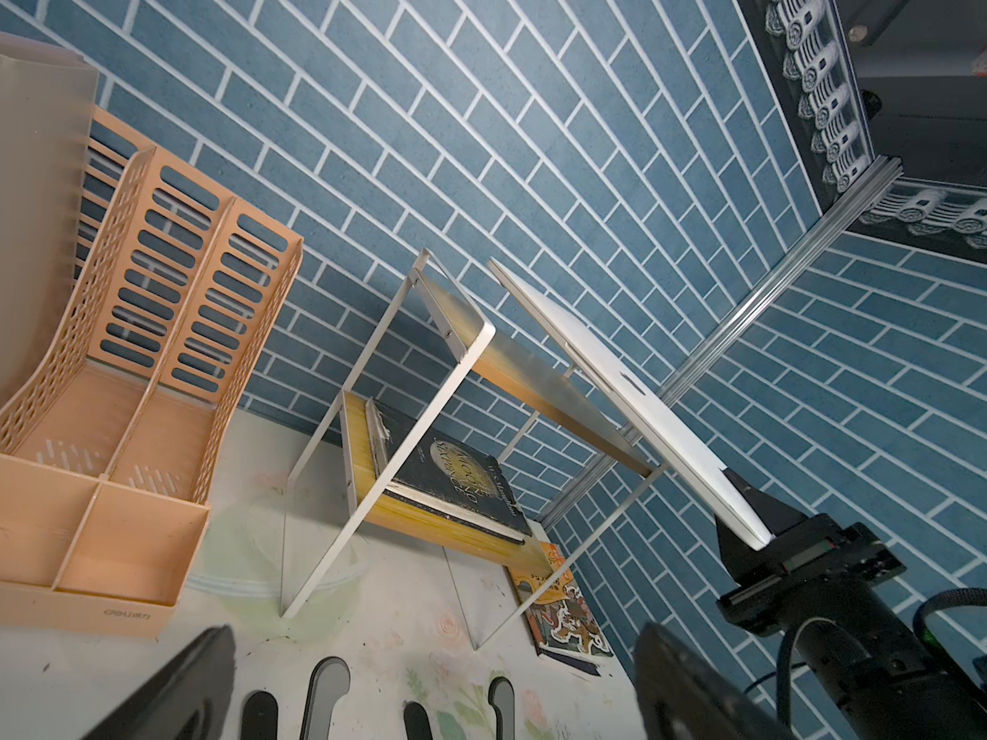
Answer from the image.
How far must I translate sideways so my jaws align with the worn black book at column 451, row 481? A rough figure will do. 19 millimeters to the right
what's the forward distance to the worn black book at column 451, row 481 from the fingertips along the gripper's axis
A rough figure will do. 313 millimeters
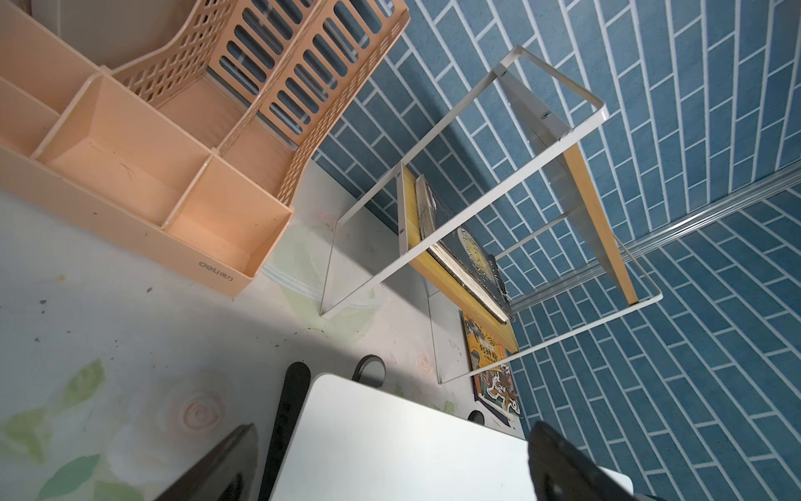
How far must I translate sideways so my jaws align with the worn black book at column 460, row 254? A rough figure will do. 87 millimeters to the right
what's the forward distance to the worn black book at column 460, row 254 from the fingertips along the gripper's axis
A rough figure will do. 267 millimeters
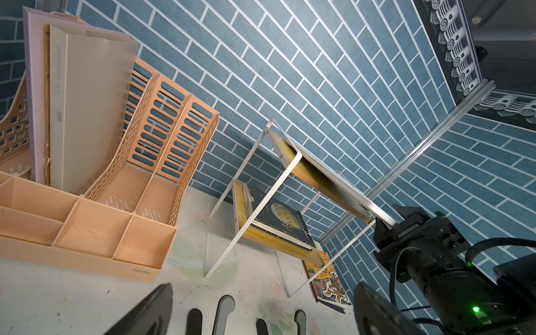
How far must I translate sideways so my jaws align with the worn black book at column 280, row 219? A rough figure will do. 43 millimeters to the right
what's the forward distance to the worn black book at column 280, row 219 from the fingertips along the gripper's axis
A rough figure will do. 324 millimeters
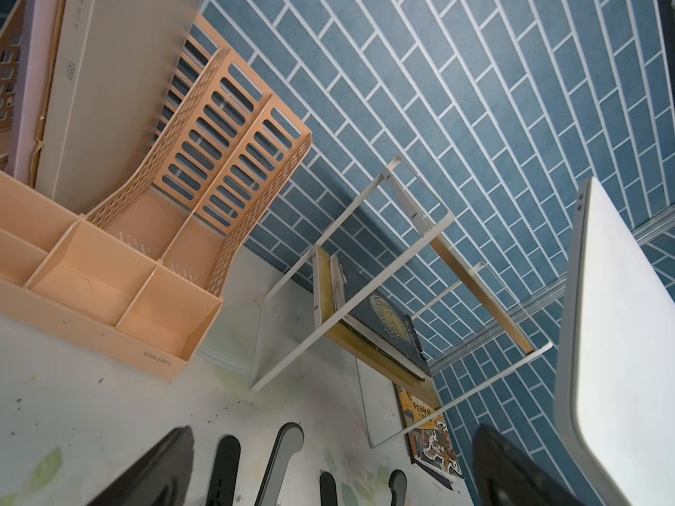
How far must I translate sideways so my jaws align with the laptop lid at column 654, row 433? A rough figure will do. 150 millimeters to the right
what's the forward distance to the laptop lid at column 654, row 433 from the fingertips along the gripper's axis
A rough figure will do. 23 millimeters
